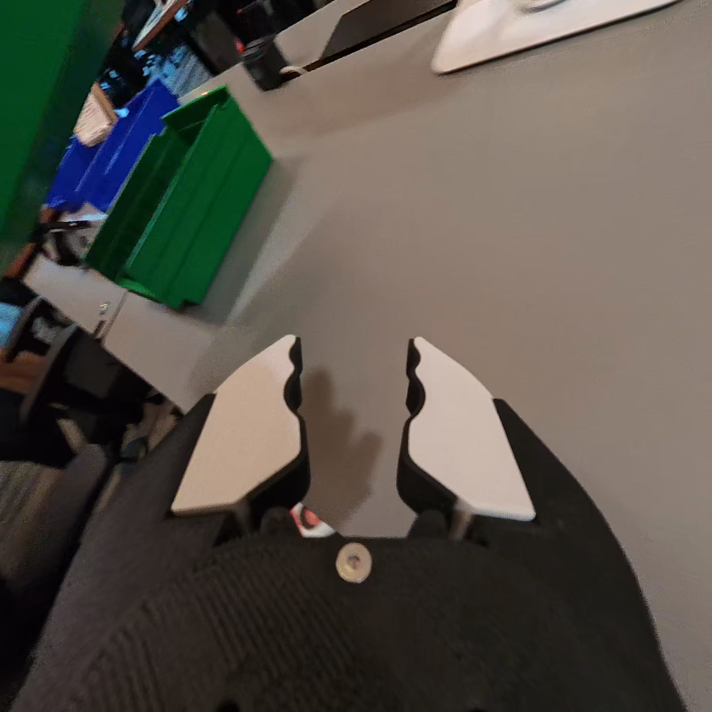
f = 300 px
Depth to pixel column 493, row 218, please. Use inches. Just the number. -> 9.8
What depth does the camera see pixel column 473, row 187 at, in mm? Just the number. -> 268
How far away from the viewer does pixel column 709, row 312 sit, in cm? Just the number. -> 16.3
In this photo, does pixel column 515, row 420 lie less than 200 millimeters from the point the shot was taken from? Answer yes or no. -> Yes.
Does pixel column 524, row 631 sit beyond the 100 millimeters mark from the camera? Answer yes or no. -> No.
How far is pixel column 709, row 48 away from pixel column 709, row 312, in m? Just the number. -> 0.199
